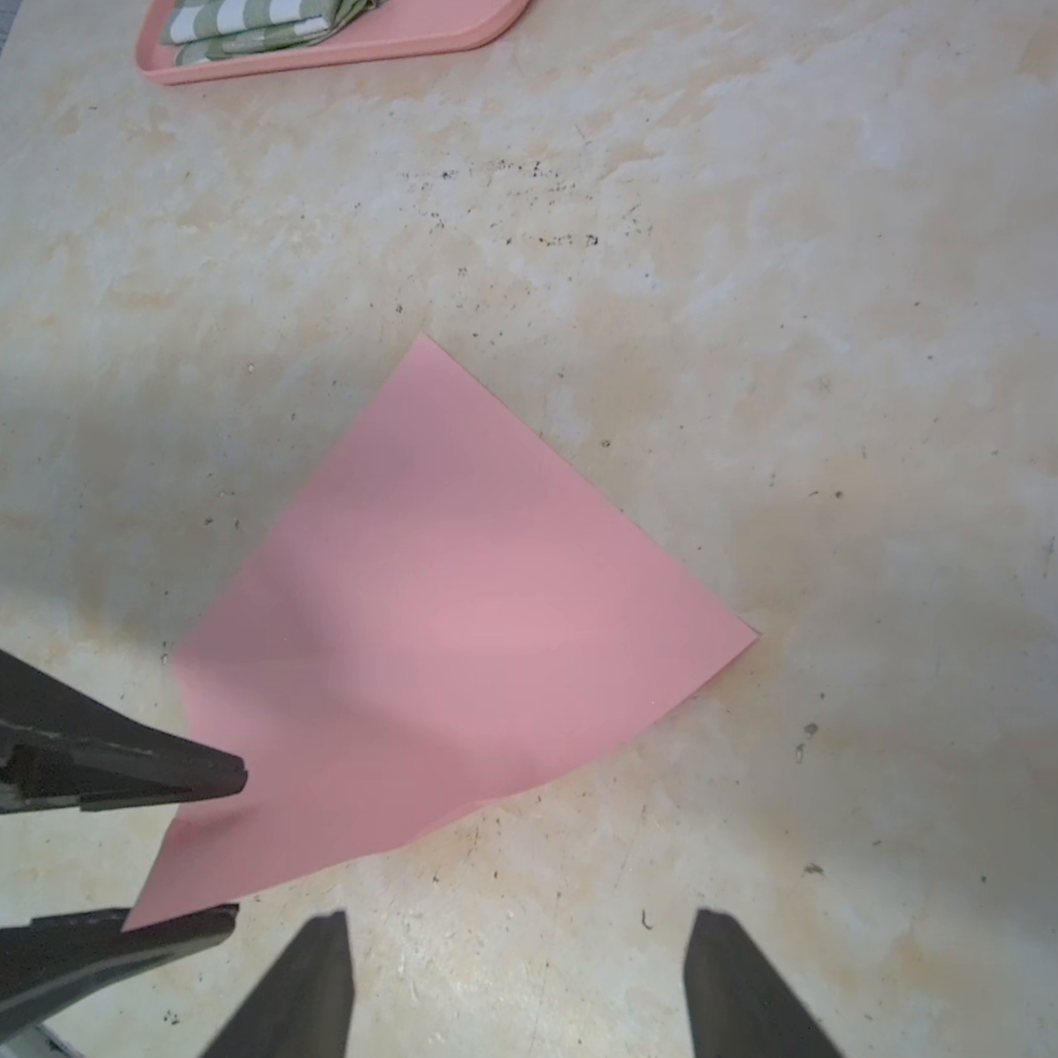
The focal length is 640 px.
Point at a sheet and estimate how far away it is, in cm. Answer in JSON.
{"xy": [464, 610], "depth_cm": 24.6}
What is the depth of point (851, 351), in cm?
20.9
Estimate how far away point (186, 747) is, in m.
0.182
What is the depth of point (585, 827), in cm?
21.0
